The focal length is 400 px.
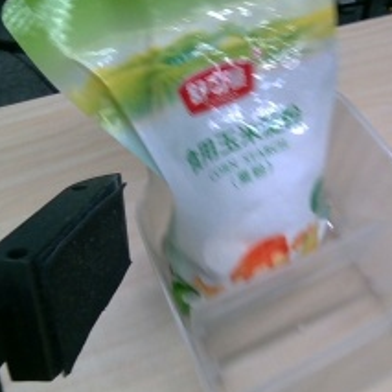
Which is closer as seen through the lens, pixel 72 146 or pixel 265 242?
pixel 265 242

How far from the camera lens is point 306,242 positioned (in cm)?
22.5

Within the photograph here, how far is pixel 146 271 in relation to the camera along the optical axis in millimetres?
289

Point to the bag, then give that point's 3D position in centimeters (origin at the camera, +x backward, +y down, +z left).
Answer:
[230, 129], at (-17.7, -2.9, -1.6)

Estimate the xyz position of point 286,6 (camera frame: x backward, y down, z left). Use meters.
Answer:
(-0.163, -0.080, -0.038)

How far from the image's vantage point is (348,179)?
264mm

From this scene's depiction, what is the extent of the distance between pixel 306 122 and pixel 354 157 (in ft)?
0.252

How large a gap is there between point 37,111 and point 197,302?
0.829 ft

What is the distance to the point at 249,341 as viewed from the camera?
25.6cm

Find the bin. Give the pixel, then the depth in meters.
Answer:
(374,162), 0.232 meters

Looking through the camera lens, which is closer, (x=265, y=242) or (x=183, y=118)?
(x=183, y=118)

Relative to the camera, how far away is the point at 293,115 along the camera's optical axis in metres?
0.185

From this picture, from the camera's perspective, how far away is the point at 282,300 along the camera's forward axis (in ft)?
0.879

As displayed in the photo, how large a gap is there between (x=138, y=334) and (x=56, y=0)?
196 millimetres

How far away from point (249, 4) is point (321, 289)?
19.2 cm

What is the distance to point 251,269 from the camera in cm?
21.4

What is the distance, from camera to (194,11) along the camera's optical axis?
154 millimetres

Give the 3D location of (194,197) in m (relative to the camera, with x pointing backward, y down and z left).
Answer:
(-0.186, 0.001, 0.000)
